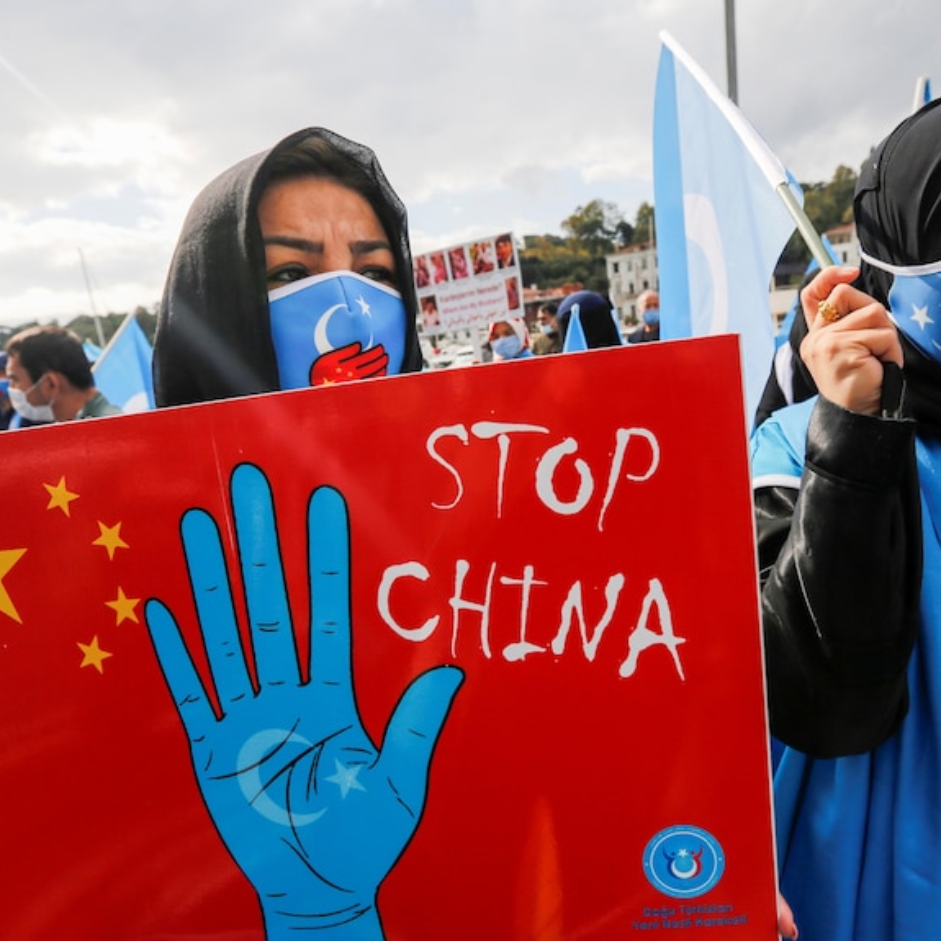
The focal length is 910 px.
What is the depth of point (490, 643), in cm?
55.0
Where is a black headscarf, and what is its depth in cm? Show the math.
Pixel: (236, 272)
Endpoints: (157, 400), (360, 144)
Size in the image = √((360 − 157)² + (400 − 144)²) = 327 px
Actual size ≈ 26.8 cm
Depth = focal length × actual size / size in the image = 910 × 26.8 / 327 = 74.6 cm
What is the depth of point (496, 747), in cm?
55.1
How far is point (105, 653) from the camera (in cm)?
56.1
